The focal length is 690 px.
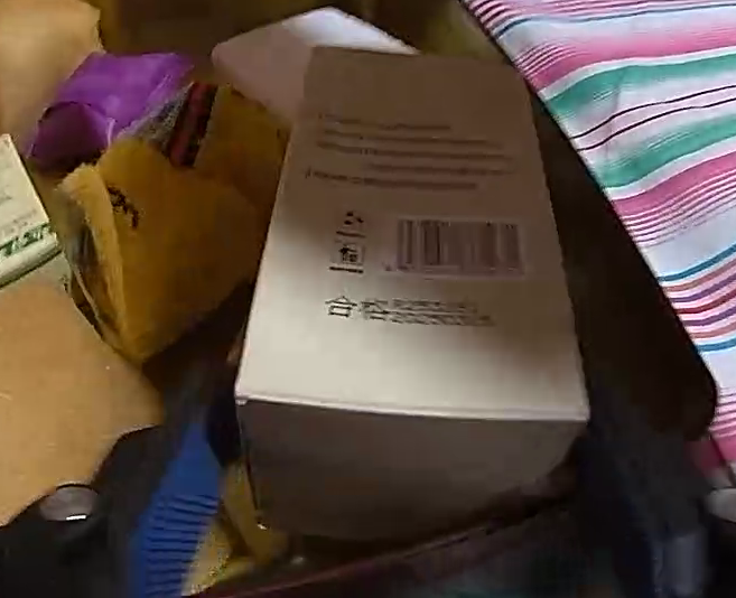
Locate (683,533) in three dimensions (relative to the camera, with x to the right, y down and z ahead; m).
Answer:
(0.036, 0.029, 0.073)

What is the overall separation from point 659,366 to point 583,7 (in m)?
0.241

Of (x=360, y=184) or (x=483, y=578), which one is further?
(x=483, y=578)

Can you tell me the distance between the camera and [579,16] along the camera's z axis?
0.307 metres

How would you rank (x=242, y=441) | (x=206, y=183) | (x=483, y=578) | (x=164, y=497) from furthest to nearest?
(x=206, y=183), (x=483, y=578), (x=242, y=441), (x=164, y=497)

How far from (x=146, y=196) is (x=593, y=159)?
0.167 meters

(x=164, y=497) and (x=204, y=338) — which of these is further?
(x=204, y=338)

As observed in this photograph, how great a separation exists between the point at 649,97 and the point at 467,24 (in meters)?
0.104

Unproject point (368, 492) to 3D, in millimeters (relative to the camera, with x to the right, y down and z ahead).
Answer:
(0, 32, 111)

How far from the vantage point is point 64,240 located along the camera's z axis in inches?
7.24

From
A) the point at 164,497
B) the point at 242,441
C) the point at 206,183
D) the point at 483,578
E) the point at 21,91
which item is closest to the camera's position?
the point at 164,497

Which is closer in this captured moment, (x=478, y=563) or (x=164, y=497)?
(x=164, y=497)

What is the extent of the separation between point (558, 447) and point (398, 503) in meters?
0.030

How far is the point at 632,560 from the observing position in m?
0.076

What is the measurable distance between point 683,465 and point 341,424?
0.153ft

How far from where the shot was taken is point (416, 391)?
92 mm

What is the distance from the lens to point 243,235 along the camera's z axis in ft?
0.588

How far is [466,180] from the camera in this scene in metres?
0.118

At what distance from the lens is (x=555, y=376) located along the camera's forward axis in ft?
0.315

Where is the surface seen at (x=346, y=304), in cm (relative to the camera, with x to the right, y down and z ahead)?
(-0.3, 0.1, 10.0)

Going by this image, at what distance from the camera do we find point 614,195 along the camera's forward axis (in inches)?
9.28

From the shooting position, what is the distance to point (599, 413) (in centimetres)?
9.4

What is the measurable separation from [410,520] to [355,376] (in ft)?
0.133
